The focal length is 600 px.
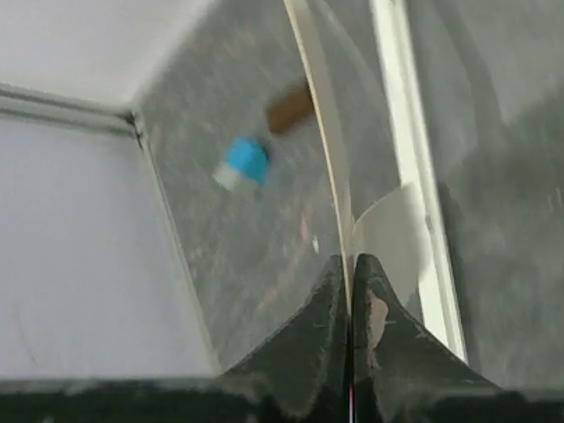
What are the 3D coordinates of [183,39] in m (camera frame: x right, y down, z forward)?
(-0.116, -0.207, 0.737)

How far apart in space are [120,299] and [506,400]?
0.714 m

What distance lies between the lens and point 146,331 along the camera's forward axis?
71.2cm

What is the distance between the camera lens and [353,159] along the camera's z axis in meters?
0.523

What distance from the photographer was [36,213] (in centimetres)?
71.4

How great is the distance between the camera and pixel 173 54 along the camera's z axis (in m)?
0.749

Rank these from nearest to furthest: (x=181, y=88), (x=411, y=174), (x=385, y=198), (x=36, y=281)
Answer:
(x=411, y=174)
(x=385, y=198)
(x=36, y=281)
(x=181, y=88)

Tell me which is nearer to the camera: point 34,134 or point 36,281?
point 36,281

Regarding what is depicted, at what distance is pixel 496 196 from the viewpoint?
41.8 centimetres

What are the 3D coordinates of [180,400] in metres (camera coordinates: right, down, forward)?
(-0.006, 0.011, 0.035)

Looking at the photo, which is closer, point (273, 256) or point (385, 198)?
point (385, 198)

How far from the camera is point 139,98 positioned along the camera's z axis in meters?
0.807

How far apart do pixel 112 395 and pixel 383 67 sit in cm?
49.6

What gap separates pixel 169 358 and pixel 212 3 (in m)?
0.406

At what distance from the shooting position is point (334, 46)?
548mm

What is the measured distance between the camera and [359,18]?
0.528 meters

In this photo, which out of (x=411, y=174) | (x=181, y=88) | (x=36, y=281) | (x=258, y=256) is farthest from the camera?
(x=181, y=88)

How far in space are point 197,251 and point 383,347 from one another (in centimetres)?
60.5

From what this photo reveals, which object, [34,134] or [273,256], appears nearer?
[273,256]

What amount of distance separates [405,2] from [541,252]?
0.234 meters

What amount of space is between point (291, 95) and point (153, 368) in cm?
34.1

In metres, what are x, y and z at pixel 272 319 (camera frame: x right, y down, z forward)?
(-0.007, 0.103, 0.585)

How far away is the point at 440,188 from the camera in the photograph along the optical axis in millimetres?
452
